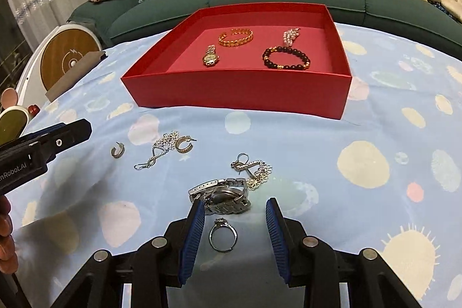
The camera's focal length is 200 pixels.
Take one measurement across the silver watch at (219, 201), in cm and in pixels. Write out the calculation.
Real size ≈ 2.6 cm
Opposite edges: (217, 179), (221, 214)
Apparent size = √((221 − 217)² + (214 − 179)²) = 35 px
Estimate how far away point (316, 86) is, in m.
0.146
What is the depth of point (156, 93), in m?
0.205
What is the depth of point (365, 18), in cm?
59.2
